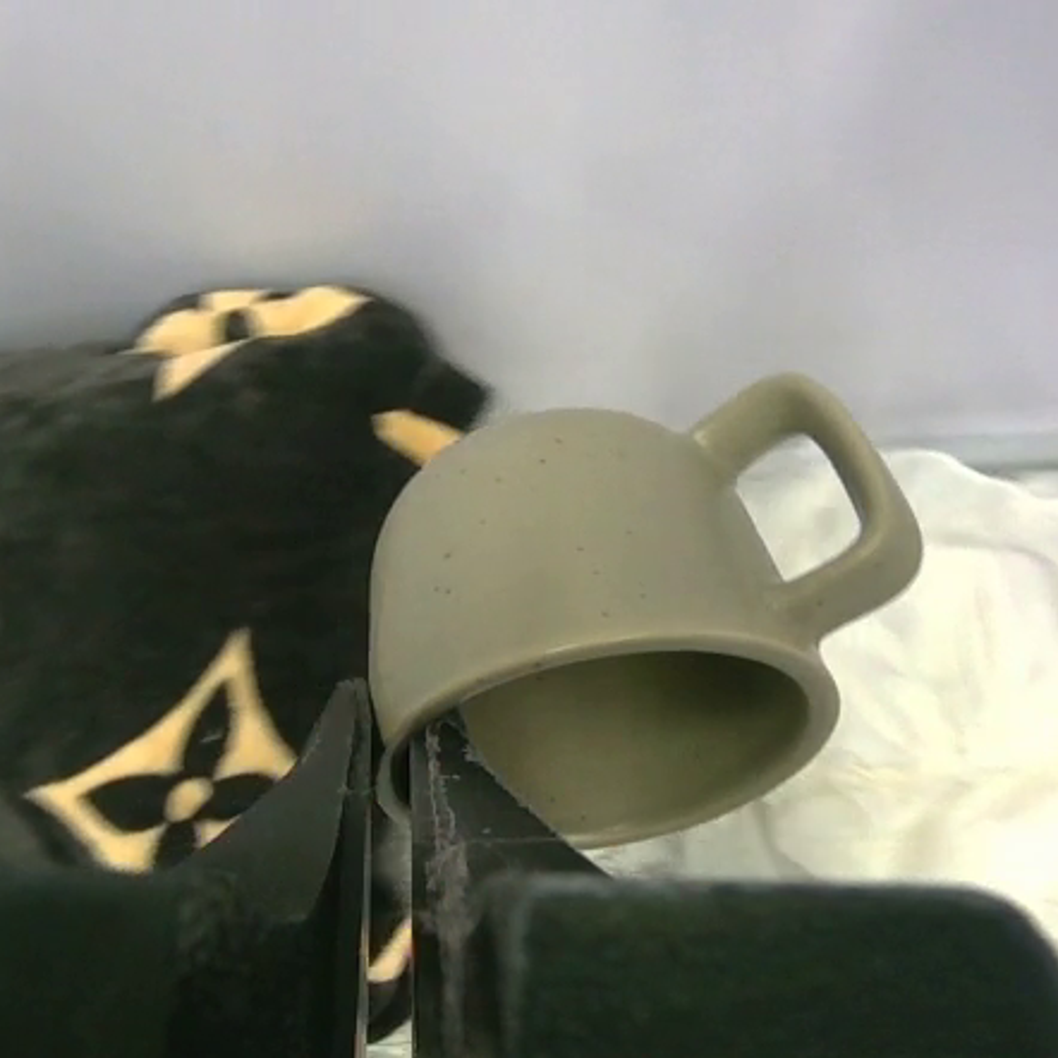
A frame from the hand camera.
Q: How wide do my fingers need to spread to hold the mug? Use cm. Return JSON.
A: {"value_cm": 7}
